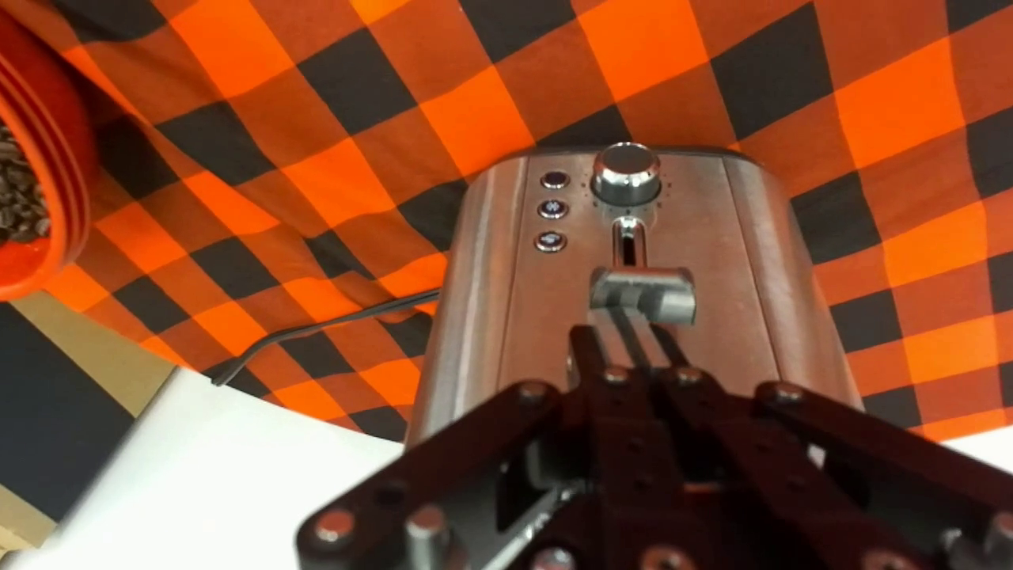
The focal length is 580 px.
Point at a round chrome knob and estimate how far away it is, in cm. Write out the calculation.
Position in the image: (627, 173)
Opposite edges: (593, 174), (658, 174)
Size in pixels = 658 − 593 = 65 px
Actual size ≈ 2.5 cm
Depth = focal length × actual size ÷ size in pixels = 580 × 2.5 ÷ 65 = 22.3 cm
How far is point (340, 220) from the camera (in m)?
0.31
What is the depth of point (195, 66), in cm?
27.2
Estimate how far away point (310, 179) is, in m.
0.30
